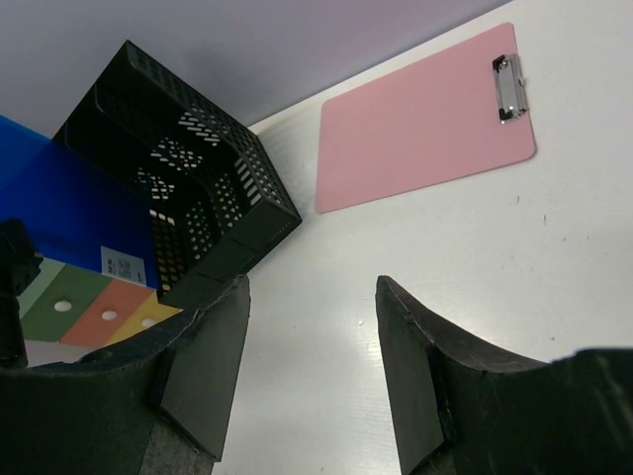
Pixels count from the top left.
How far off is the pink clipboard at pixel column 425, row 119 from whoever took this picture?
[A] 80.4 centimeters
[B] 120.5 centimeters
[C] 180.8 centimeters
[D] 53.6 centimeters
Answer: D
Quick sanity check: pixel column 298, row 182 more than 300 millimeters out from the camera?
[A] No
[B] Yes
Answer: B
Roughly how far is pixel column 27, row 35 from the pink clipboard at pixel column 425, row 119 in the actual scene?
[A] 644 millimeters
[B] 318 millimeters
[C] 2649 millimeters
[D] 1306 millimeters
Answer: A
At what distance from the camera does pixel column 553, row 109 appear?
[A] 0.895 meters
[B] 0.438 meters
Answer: B
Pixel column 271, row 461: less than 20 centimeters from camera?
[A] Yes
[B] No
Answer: B
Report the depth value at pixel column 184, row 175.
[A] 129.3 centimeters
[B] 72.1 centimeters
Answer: B
